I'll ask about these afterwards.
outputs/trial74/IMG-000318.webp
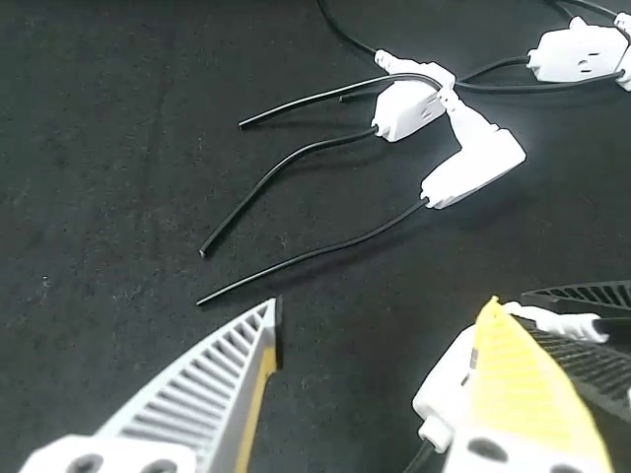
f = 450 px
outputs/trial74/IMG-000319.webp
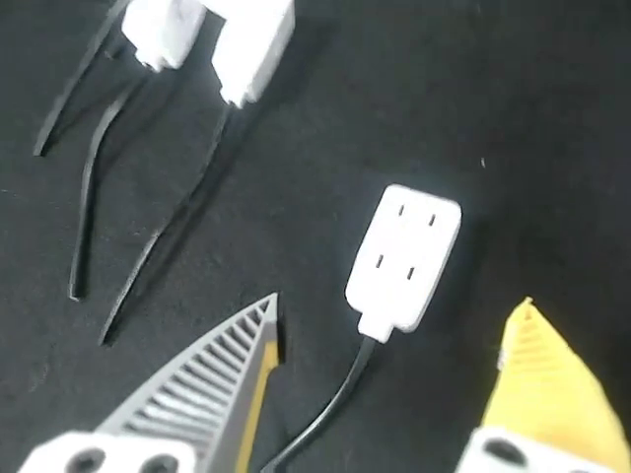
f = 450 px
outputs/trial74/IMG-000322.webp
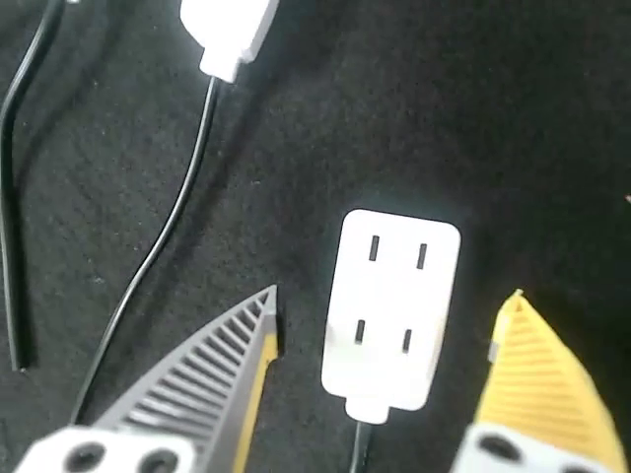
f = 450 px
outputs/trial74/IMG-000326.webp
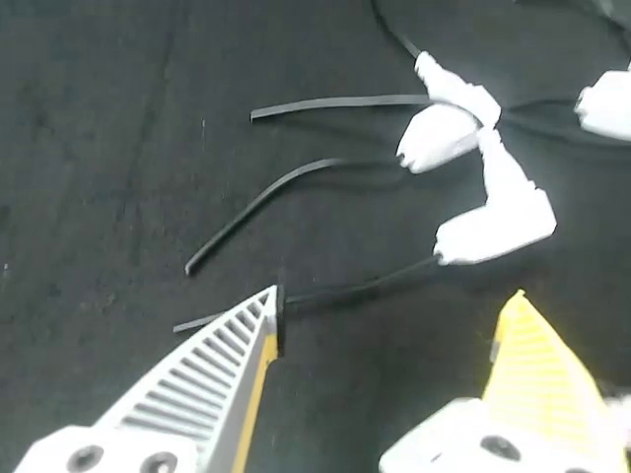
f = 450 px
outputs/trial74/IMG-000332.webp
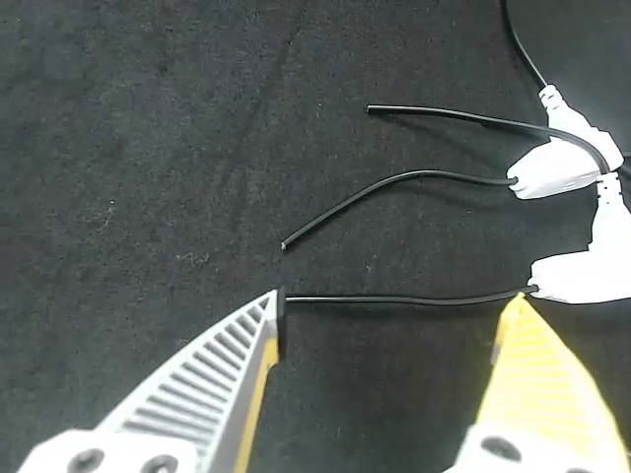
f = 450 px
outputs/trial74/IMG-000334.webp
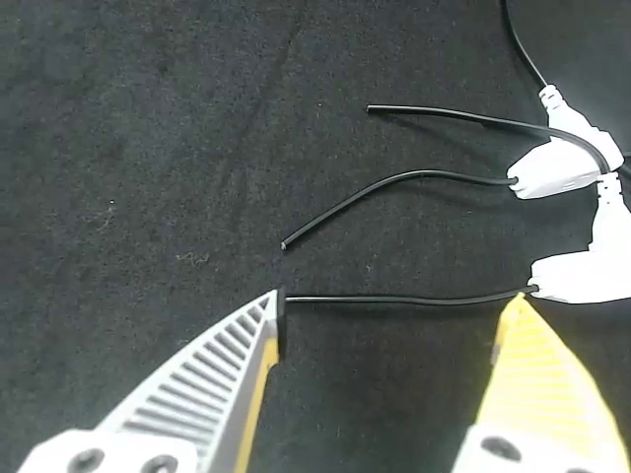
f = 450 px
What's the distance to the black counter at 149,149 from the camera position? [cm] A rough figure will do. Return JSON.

{"result_cm": 21}

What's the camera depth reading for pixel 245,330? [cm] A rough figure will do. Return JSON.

{"result_cm": 11}

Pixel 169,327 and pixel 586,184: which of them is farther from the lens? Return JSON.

{"result": "pixel 586,184"}

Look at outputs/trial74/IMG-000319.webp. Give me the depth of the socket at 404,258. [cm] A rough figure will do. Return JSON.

{"result_cm": 15}

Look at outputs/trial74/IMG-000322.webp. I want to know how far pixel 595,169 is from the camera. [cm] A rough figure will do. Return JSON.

{"result_cm": 12}

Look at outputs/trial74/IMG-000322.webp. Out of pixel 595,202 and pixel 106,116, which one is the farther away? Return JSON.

{"result": "pixel 106,116"}

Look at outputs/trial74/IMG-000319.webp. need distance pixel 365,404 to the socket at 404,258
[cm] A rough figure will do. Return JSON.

{"result_cm": 6}

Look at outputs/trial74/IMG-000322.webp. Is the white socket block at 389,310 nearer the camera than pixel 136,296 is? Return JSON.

{"result": true}

